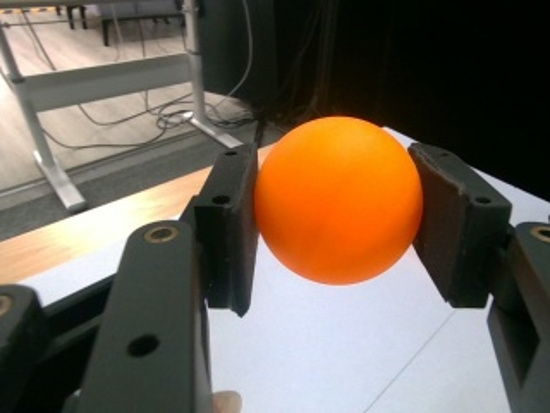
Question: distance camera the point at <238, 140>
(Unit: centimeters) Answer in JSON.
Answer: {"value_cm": 199.5}

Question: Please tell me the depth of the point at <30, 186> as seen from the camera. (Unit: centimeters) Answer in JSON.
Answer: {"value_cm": 165.1}

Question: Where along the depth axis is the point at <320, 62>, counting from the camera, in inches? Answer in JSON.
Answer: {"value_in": 63.1}

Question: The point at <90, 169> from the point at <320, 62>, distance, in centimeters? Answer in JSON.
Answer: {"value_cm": 115.1}

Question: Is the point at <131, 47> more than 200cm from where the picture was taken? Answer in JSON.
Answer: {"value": true}

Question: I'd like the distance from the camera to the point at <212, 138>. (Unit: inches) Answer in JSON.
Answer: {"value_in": 81.9}

